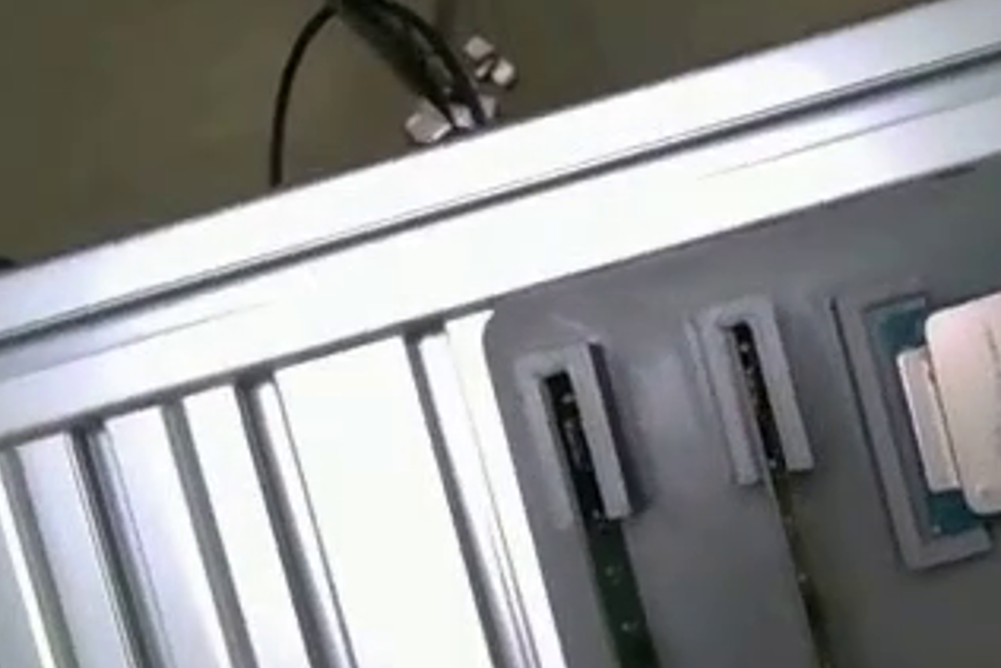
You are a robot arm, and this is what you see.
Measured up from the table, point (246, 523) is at 0.0 centimeters.
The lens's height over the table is 27.0 centimeters.
